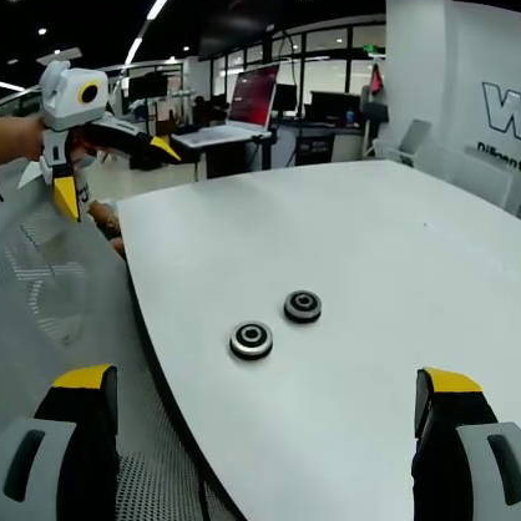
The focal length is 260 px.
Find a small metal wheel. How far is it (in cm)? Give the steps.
Location: (252, 337)
Endpoints: (229, 340), (272, 340)
Span in pixels = 272 - 229 = 43 px
True span: about 4.2 cm
Distance = focal length * true span / span in pixels = 260 * 4.2 / 43 = 25.4 cm
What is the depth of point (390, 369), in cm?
23.1
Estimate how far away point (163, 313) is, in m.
0.289
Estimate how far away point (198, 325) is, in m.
0.278
